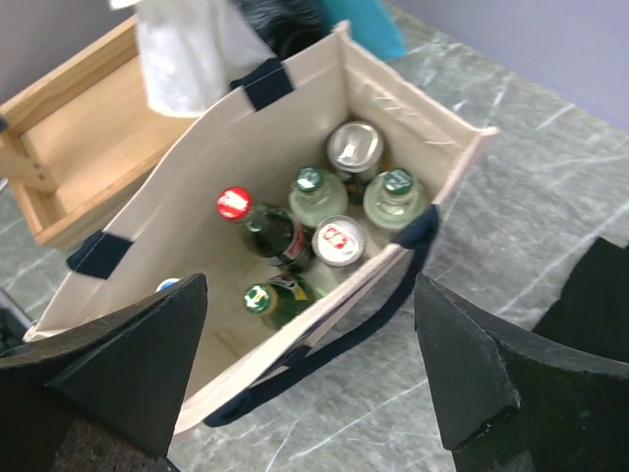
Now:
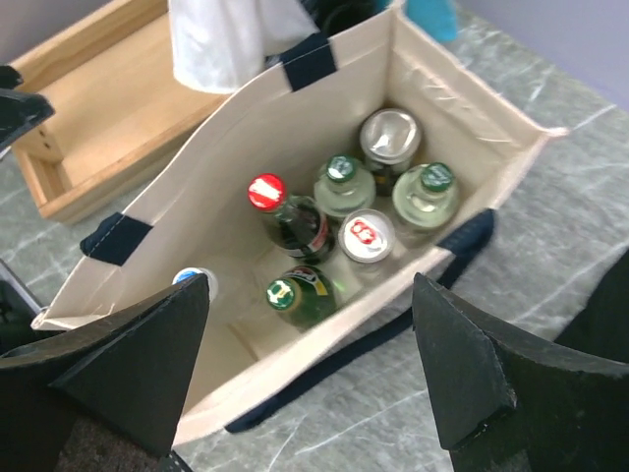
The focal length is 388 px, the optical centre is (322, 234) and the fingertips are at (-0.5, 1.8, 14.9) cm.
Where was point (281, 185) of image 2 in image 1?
[248, 195]
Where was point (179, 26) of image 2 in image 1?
[148, 60]
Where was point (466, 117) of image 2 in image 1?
[414, 123]
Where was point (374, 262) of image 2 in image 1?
[347, 264]
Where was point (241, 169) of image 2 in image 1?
[217, 185]
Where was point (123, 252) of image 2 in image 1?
[107, 266]
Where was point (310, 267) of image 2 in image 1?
[290, 275]
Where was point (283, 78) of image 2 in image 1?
[245, 100]
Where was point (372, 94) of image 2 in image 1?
[334, 109]
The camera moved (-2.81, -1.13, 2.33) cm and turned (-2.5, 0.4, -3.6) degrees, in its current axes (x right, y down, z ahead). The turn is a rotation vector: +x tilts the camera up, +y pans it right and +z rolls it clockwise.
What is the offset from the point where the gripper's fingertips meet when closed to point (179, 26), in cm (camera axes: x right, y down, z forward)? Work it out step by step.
In image 1: (148, 60)
Lens distortion: small
With the camera's turn undone = (148, 60) rotated by (2.5, -0.4, 3.6) degrees = (153, 28)
Parallax in x = 153 - 179 = -26 px
Pixels from centre = 153 - 322 = -169 px
Depth = (focal length * move right - pixels from centre * move ahead) / parallax = (388 * (-2.81) - (-169) * 2.33) / (-26) = (-1090.28 - (-393.77)) / (-26) = -696.51 / (-26) = 26.8 cm
Right of the camera ~ -10.0 cm
Down from the camera ~ -14.6 cm
Offset = (right, down, depth) - fingertips = (-10.0, -14.6, 26.8) - (-0.5, 1.8, 14.9) = (-9.5, -16.4, 11.9) cm
Between the fingers? no
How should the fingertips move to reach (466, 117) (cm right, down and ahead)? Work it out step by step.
In image 1: (414, 123)
Lens distortion: small
With the camera's turn undone = (414, 123) rotated by (2.5, -0.4, 3.6) degrees = (420, 111)
Parallax in x = 420 - 466 = -46 px
Pixels from centre = 420 - 322 = 98 px
Depth = (focal length * move right - pixels from centre * move ahead) / parallax = (388 * (-2.81) - 98 * 2.33) / (-46) = (-1090.28 - 228.34) / (-46) = -1318.62 / (-46) = 28.7 cm
Right of the camera ~ 10.8 cm
Down from the camera ~ -8.7 cm
Offset = (right, down, depth) - fingertips = (10.8, -8.7, 28.7) - (-0.5, 1.8, 14.9) = (11.3, -10.5, 13.8) cm
Between the fingers? no
